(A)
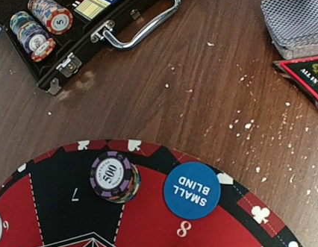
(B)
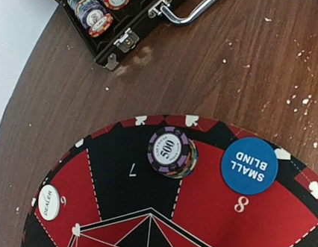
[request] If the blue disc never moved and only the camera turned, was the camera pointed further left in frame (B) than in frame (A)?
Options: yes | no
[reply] yes
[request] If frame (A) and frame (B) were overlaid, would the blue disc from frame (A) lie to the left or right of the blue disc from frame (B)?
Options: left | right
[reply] left
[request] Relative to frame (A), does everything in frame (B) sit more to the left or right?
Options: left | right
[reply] right
